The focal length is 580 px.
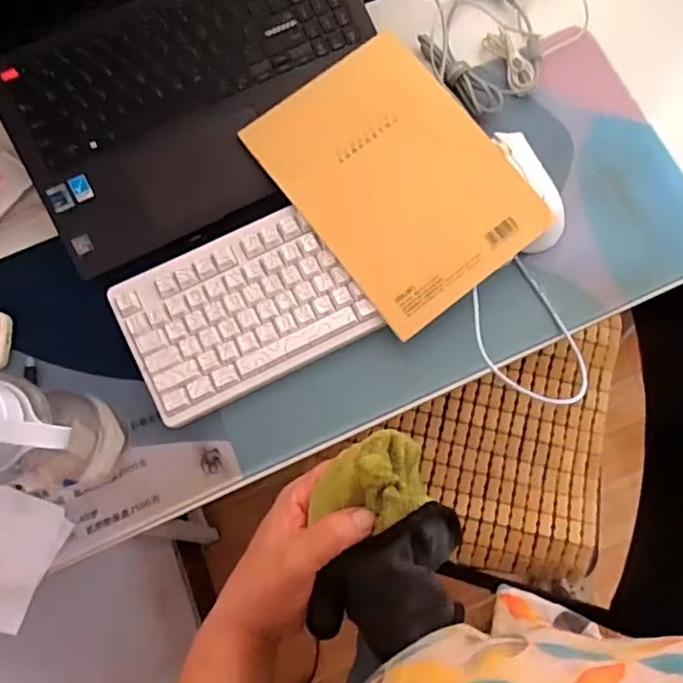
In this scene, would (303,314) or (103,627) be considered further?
(103,627)

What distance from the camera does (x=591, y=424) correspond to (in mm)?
868

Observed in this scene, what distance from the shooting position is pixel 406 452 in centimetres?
37.2

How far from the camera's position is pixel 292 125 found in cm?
56.1

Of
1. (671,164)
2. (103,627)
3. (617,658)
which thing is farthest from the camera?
(103,627)

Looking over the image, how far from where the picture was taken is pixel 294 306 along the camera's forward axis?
1.776ft

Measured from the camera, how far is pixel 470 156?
541 millimetres

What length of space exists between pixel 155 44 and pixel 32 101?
0.13 meters

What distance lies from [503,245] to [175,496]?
382mm

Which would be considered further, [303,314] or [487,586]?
[487,586]

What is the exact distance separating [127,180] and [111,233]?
0.178 feet

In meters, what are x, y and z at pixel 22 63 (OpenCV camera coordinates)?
(-0.305, -0.266, 0.568)

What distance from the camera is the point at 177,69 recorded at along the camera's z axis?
1.855 ft

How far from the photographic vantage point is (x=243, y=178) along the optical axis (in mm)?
567

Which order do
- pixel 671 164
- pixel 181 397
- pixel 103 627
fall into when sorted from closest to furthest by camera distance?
1. pixel 181 397
2. pixel 671 164
3. pixel 103 627

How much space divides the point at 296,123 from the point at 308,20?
10.7cm

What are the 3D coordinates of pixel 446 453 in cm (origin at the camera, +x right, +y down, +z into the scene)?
(15.9, 16.9, 87.3)

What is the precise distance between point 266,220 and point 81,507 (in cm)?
31.1

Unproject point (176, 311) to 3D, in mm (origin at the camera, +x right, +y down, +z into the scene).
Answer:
(-152, -27, 542)

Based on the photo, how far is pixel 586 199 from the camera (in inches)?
23.05

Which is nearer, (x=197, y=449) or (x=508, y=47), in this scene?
(x=197, y=449)

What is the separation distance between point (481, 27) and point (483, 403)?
0.52m

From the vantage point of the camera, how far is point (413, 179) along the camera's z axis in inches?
21.86
